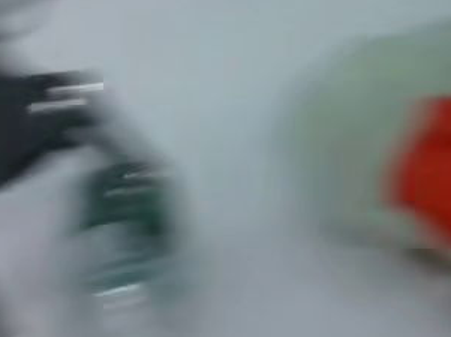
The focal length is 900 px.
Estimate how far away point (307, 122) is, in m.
0.553
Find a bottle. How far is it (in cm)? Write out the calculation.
Position in the image: (131, 334)
Edges: (71, 301), (183, 301)
Size in pixels = 183 - 71 = 112 px
True size: about 6.4 cm
Distance from the camera = focal length * true size / size in pixels = 900 * 6.4 / 112 = 51.4 cm
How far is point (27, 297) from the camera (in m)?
0.508
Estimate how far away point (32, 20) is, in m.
0.831
